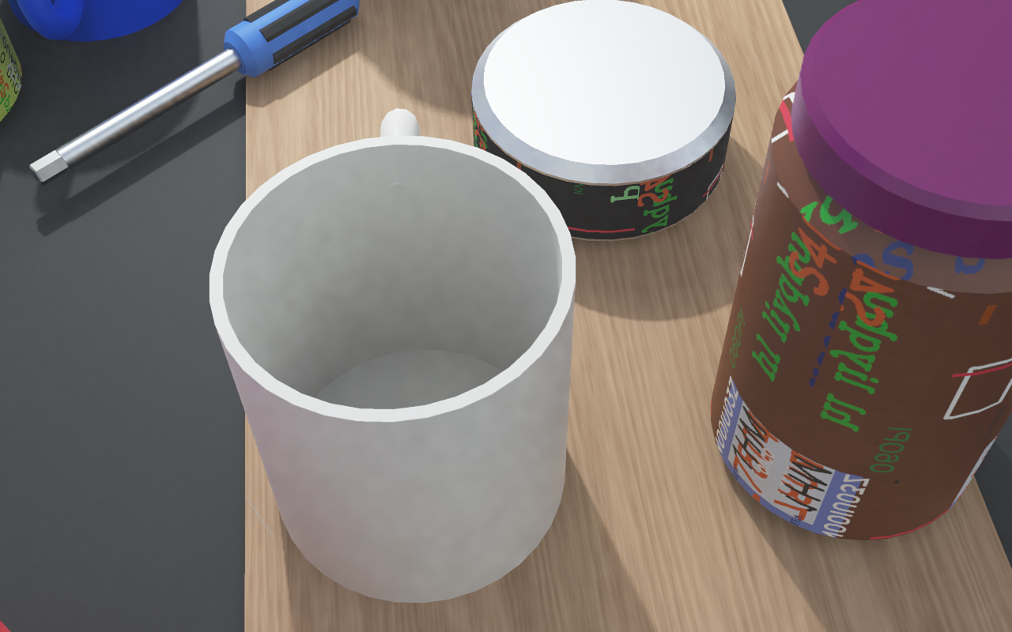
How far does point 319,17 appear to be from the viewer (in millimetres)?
441

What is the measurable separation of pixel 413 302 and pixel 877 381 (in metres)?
0.14

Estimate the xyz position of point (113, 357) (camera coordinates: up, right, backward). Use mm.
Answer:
(-13, -120, -373)

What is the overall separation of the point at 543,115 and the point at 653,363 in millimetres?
85

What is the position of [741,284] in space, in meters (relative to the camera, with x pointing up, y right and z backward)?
(0.008, 0.058, -0.299)

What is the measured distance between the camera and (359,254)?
12.78 inches

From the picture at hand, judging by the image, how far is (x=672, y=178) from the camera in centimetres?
37.3

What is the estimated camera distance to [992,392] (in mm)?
271

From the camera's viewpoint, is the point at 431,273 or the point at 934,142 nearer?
the point at 934,142

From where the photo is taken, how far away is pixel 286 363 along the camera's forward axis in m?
0.33

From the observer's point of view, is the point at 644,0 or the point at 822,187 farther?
the point at 644,0

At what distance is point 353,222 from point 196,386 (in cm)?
8.8

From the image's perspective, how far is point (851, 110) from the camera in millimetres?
240

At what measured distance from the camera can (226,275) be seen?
27.5 cm

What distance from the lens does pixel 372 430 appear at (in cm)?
25.1

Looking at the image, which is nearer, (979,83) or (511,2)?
(979,83)

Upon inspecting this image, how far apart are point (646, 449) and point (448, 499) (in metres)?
0.09
